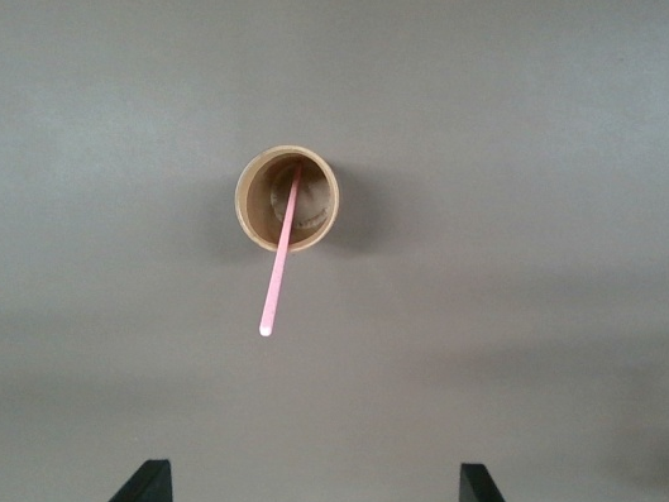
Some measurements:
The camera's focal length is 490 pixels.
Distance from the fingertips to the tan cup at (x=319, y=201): 359 millimetres.
